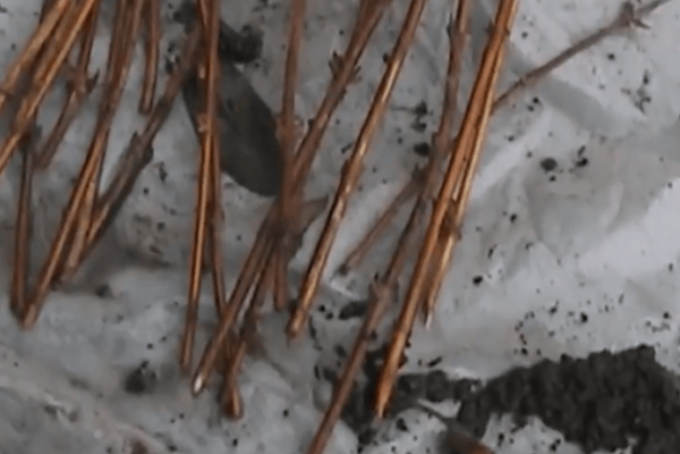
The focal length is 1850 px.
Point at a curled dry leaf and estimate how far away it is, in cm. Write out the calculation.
Position in the image: (240, 129)
Edge pixels: (220, 59), (274, 194)
Size in pixels = sqrt((274 - 220)**2 + (194 - 59)**2) = 145 px
Real size ~ 5.2 cm
Distance = focal length * real size / size in pixels = 1850 * 5.2 / 145 = 66.3 cm
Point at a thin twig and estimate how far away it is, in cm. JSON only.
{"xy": [320, 126], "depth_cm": 64.4}
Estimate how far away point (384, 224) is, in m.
0.641
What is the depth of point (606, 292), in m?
0.623
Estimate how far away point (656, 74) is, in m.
0.658
